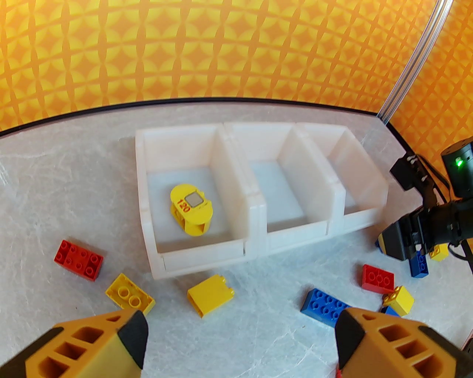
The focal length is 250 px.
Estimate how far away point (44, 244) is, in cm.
25.2
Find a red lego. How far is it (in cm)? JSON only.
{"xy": [84, 263], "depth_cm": 24.0}
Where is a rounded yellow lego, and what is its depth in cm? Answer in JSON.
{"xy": [191, 209], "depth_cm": 29.6}
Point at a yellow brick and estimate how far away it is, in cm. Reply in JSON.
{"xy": [401, 301], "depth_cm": 27.6}
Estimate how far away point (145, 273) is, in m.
0.271
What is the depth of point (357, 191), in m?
0.403
